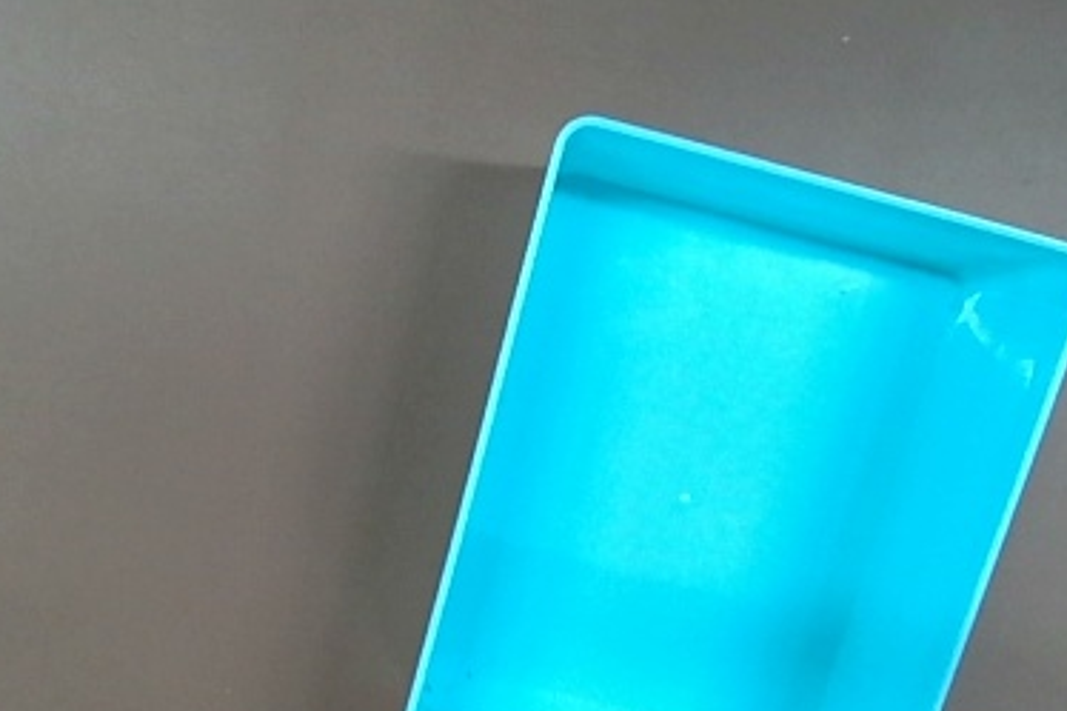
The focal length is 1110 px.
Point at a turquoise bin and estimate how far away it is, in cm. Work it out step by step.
Location: (774, 384)
Endpoints: (476, 454), (983, 588)
Span in pixels = √((983 - 476)² + (588 - 454)²) = 524 px
Actual span ≈ 25.0 cm
Distance from the camera = focal length · actual span / span in pixels = 1110 · 25.0 / 524 = 53.0 cm
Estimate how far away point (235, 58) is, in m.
0.548
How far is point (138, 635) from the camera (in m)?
0.611
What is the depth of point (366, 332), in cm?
57.5
